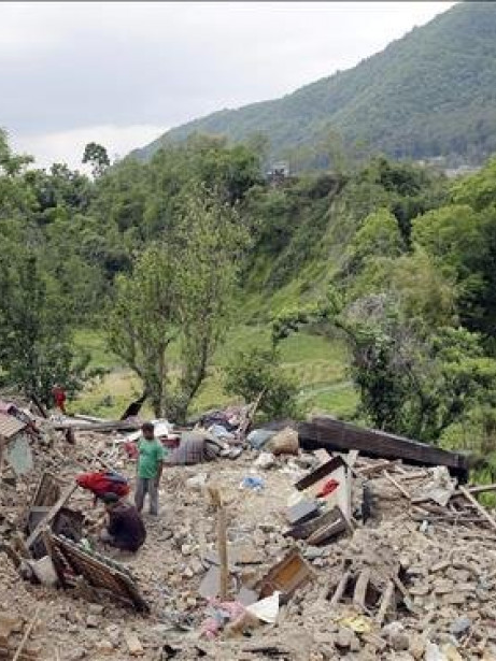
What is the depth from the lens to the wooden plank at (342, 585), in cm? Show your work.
Edges: (349, 571), (333, 603)
Actual span parallel to the image plane ≈ 37.8 cm
Span in pixels = √((349 − 333)² + (603 − 571)²) = 36 px
Focal length ≈ 760 px
Depth = focal length × actual span / span in pixels = 760 × 37.8 / 36 = 798.0 cm
